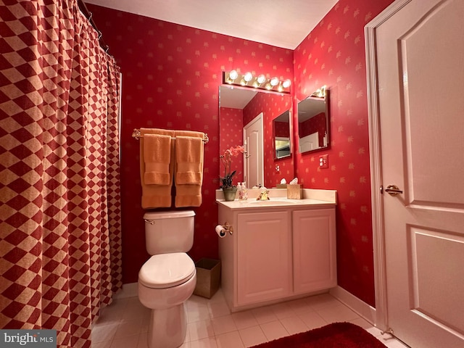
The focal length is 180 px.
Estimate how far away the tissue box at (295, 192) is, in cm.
182.6
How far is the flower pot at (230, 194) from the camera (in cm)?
168.3
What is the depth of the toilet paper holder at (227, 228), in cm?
134.5
